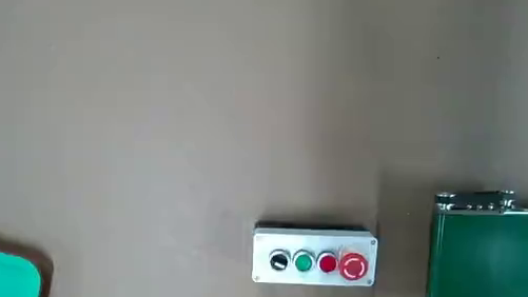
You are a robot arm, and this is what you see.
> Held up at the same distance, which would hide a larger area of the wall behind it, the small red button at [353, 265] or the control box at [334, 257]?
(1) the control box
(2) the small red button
1
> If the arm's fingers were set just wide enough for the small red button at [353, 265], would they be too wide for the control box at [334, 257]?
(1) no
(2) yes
1
